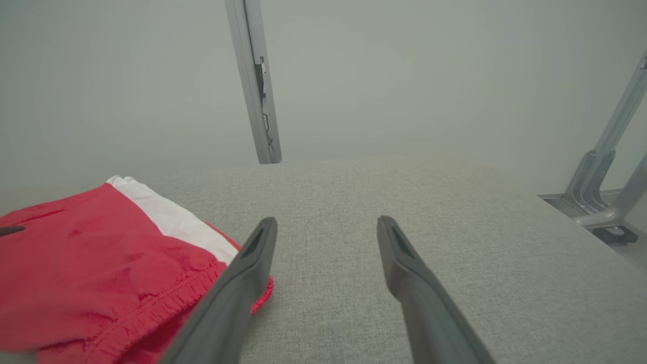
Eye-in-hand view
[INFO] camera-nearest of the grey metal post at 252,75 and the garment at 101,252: The garment
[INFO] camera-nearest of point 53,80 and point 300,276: Point 300,276
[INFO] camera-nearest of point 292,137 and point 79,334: Point 79,334
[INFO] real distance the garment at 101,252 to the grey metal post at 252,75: 0.527 m
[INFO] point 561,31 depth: 0.559 m
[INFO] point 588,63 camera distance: 0.600 m
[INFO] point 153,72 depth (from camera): 0.564 m
